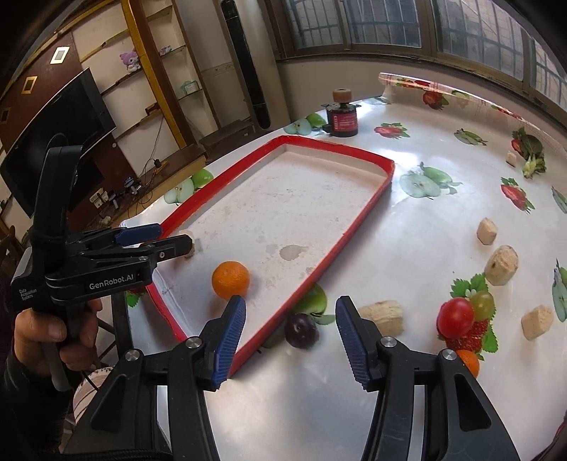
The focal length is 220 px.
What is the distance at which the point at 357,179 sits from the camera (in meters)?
0.271

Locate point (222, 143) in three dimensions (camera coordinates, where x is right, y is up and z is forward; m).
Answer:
(-0.452, 0.685, 1.328)

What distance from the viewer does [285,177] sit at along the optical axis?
303 millimetres

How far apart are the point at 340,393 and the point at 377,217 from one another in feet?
0.588

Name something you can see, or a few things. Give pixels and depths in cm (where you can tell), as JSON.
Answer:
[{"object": "dark jar", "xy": [342, 121], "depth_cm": 33.8}, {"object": "dark plum", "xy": [301, 330], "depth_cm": 14.9}, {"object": "red-rimmed tray", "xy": [369, 206], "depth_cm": 20.5}, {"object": "small orange", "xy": [470, 362]}, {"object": "red tomato", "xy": [455, 317], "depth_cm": 12.1}]

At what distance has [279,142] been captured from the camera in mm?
344

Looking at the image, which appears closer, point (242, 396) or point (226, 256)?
point (242, 396)

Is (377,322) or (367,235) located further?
(367,235)

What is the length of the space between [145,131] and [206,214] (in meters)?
1.922

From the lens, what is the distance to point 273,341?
0.168 metres

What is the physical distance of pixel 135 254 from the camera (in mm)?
132

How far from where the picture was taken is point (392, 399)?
0.047 meters

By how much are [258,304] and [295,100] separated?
7.077 feet

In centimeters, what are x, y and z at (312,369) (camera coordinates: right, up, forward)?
(1.7, -9.5, 14.7)

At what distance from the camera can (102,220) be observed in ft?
4.312

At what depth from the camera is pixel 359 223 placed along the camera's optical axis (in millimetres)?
208

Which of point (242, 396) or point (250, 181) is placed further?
point (250, 181)

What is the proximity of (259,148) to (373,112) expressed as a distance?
31.5 cm
